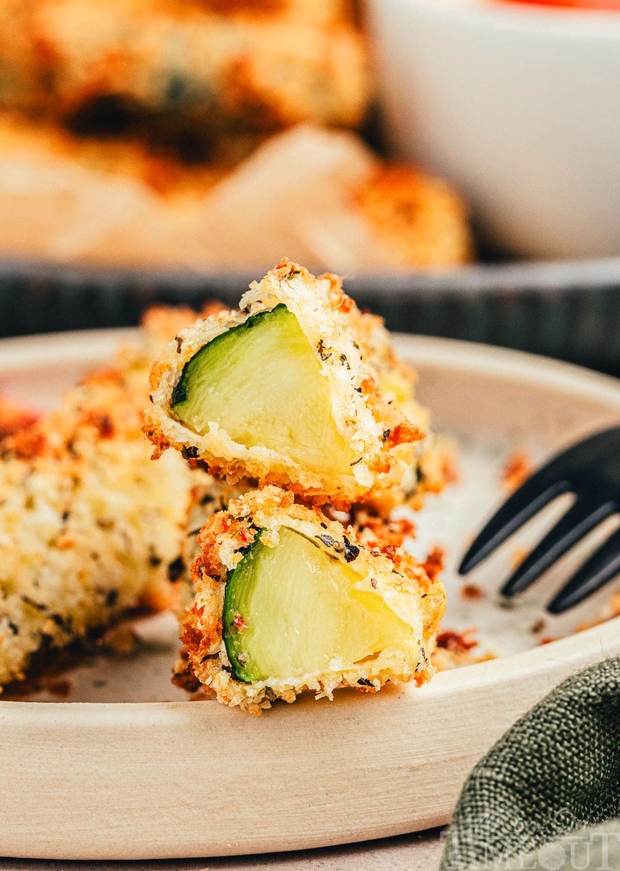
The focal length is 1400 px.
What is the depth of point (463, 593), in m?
0.206
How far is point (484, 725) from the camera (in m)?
0.156
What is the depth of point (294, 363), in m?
0.149
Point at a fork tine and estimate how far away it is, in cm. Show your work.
Pixel: (514, 514)
Endpoints: (459, 569), (555, 464)
Size in the image = √((555 − 459)² + (569 − 464)²) = 142 px
Real size ≈ 2.1 cm
Distance from the camera = focal length × real size ÷ size in the image = 1400 × 2.1 ÷ 142 = 20.7 cm
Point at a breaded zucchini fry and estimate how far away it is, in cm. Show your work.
Pixel: (280, 395)
Endpoints: (171, 343), (411, 455)
Size in the image = √((411 − 171)² + (455 − 343)²) = 265 px
Real size ≈ 2.8 cm
Distance from the camera = focal length × real size ÷ size in the image = 1400 × 2.8 ÷ 265 = 14.8 cm
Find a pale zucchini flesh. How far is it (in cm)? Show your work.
Pixel: (264, 393)
Endpoints: (201, 349), (356, 457)
Size in the image = √((356 − 201)² + (457 − 349)²) = 189 px
Real size ≈ 2.0 cm
Distance from the camera = focal length × real size ÷ size in the image = 1400 × 2.0 ÷ 189 = 14.8 cm
